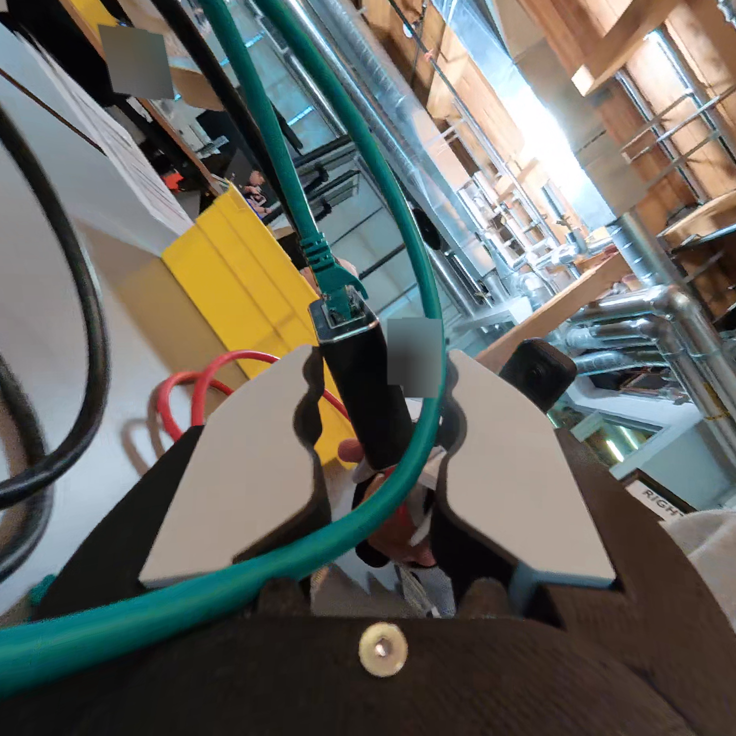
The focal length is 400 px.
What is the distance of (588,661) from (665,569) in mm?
24

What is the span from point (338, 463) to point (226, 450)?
0.405 metres

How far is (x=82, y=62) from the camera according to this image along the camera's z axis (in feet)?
6.455

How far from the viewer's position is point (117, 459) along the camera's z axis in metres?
0.169

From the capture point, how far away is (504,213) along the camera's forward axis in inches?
178.56

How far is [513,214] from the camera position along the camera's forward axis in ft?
15.788

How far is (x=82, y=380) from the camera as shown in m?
0.184

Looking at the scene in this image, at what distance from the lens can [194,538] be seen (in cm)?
6.9

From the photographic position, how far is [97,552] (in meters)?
0.067

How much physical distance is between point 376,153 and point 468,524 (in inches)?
4.22

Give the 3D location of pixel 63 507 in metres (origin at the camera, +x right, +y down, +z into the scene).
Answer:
(-0.096, 0.044, 0.133)

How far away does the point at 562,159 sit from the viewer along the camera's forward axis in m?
2.540

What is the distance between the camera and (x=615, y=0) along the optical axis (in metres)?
2.538

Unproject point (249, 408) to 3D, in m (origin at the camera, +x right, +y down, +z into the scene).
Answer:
(-0.028, 0.010, 0.098)

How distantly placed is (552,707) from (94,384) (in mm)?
169

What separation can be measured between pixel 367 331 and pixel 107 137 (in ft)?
2.145

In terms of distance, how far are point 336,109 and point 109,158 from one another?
535 millimetres

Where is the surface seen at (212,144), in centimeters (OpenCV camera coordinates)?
(-152.0, -222.1, 413.0)
